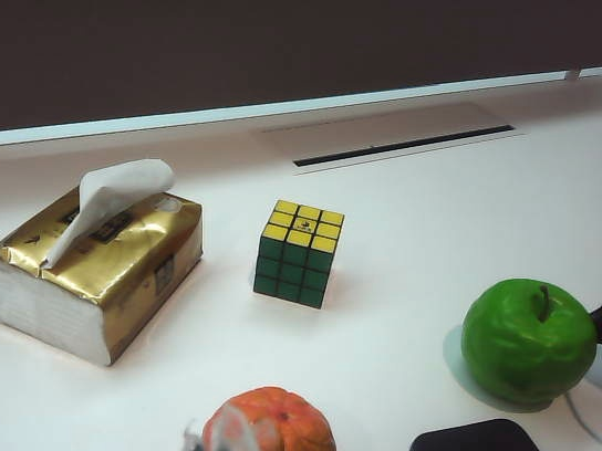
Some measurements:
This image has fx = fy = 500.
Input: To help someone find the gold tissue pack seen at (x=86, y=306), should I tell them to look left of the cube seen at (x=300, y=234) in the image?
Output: yes
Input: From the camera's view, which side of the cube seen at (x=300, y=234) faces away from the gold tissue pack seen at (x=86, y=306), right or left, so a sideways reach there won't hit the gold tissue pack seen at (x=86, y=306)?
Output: right
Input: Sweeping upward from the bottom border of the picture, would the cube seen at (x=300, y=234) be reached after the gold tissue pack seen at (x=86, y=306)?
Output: yes
